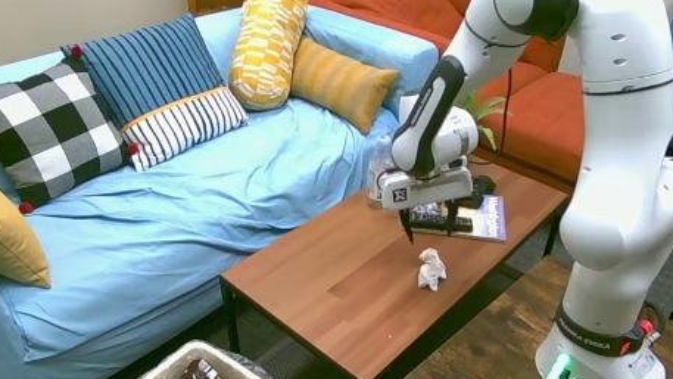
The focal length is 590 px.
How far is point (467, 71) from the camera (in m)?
0.942
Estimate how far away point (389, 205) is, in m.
1.266
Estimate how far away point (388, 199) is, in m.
1.259
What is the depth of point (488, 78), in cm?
95.8
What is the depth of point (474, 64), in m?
0.935
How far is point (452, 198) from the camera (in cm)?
128.1
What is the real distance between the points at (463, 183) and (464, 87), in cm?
34.5
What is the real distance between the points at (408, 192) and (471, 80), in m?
0.360
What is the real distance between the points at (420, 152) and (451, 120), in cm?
10.5
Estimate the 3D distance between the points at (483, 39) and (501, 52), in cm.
3.7
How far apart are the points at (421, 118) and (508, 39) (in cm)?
20.0
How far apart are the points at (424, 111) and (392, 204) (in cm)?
30.0
